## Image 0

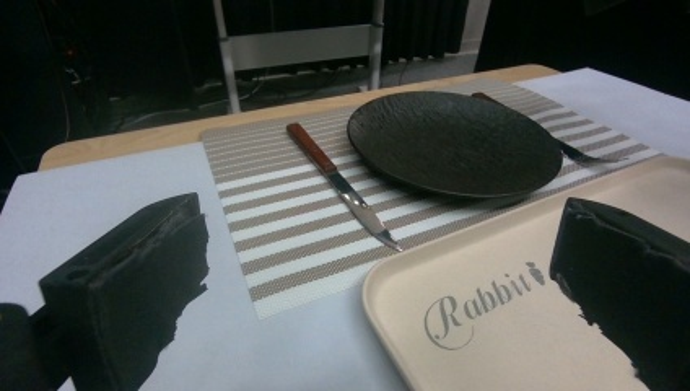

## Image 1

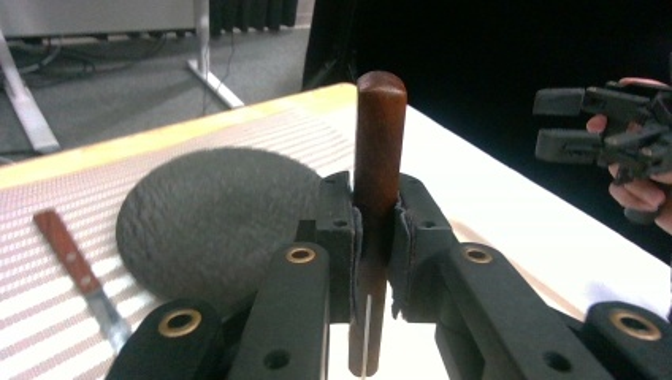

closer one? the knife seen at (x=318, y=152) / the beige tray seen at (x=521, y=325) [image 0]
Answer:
beige tray
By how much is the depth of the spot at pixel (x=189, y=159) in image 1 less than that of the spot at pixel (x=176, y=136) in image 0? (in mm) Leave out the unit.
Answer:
57
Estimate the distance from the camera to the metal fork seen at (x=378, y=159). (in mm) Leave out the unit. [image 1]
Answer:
84
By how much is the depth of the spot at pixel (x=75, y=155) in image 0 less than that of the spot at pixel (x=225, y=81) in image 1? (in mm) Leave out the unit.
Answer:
1434
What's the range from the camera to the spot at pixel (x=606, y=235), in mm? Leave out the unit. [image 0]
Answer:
72
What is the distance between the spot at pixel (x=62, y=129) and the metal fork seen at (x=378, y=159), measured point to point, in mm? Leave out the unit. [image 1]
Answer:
1611
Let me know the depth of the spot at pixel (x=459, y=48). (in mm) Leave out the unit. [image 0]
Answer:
2642
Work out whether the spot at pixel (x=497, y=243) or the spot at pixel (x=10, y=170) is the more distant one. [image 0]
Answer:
spot at pixel (x=10, y=170)
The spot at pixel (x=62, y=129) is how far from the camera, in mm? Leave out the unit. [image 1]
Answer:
1290
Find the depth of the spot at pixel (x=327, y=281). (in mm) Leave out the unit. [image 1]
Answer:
65
